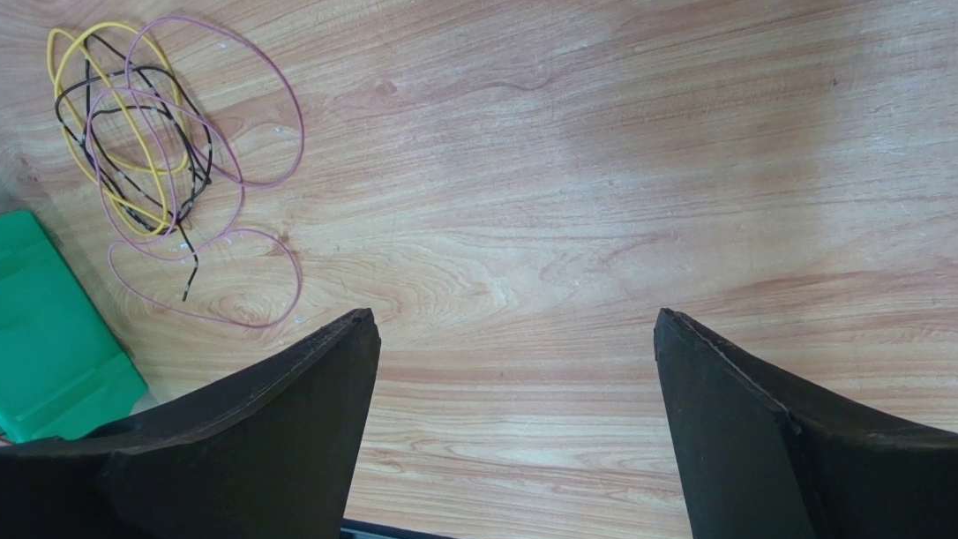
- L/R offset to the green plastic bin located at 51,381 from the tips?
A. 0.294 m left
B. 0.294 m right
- A
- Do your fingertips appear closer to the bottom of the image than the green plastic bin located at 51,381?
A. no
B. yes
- A
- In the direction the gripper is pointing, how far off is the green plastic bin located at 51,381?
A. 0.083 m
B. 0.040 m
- A
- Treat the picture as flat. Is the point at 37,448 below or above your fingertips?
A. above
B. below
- B
